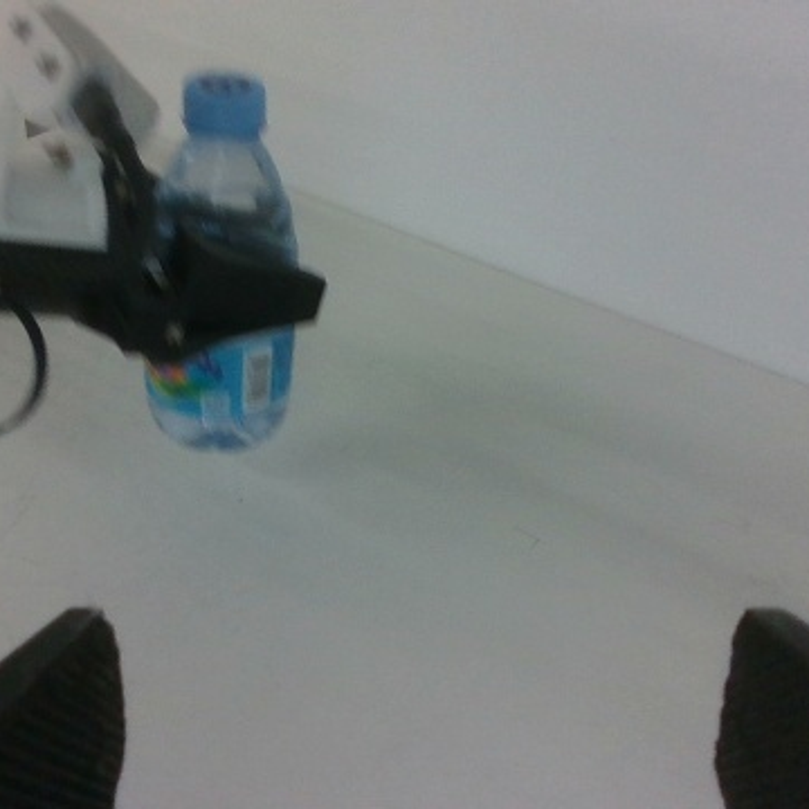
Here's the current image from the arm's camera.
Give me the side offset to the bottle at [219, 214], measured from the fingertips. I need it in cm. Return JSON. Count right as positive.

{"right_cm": -6.7}

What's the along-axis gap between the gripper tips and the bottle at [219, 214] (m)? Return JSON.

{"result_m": 0.285}

